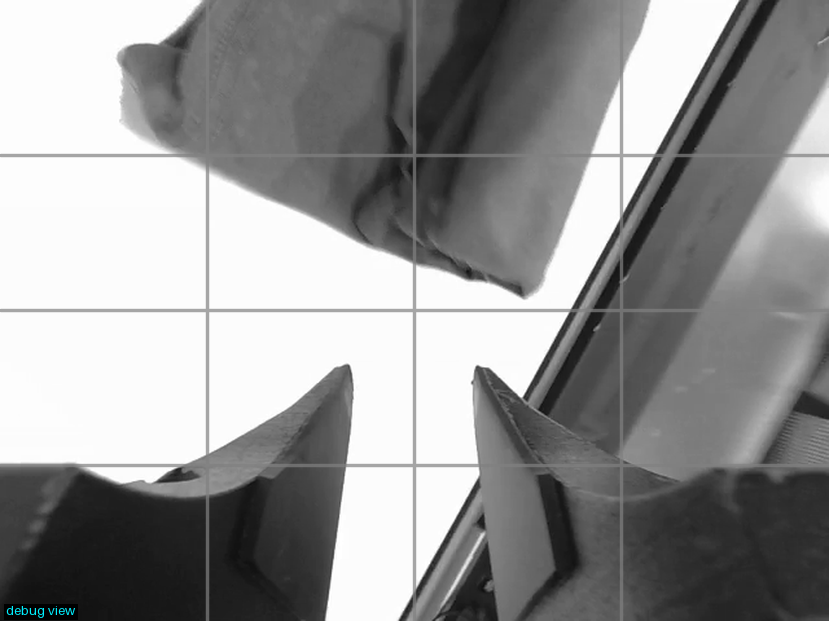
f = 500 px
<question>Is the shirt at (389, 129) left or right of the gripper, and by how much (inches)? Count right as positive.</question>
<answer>-0.4</answer>
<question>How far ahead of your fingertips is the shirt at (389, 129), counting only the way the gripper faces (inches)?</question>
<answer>4.0</answer>
